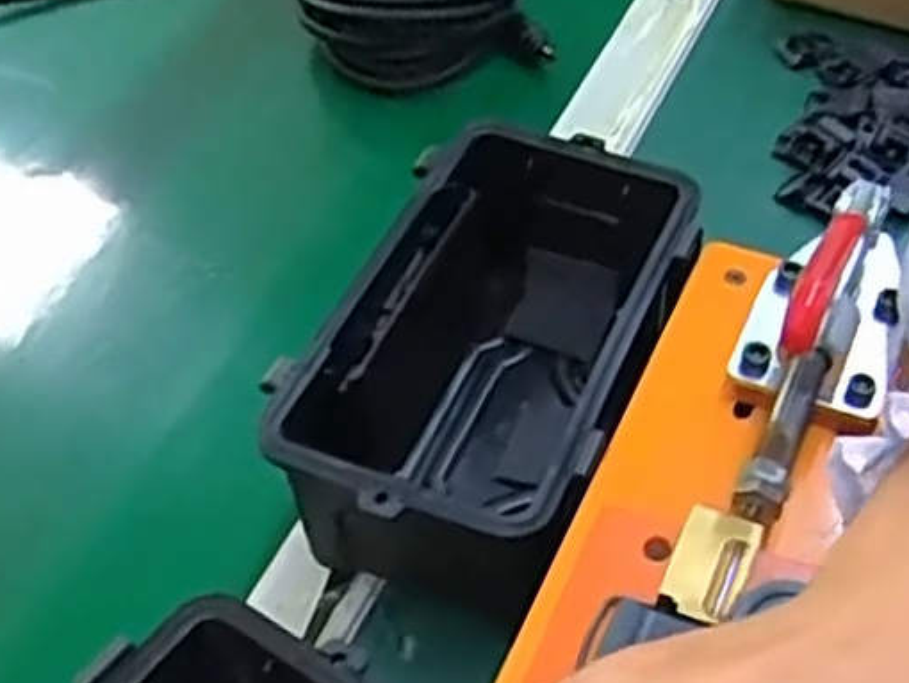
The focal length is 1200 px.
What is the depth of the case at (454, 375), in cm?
44.6
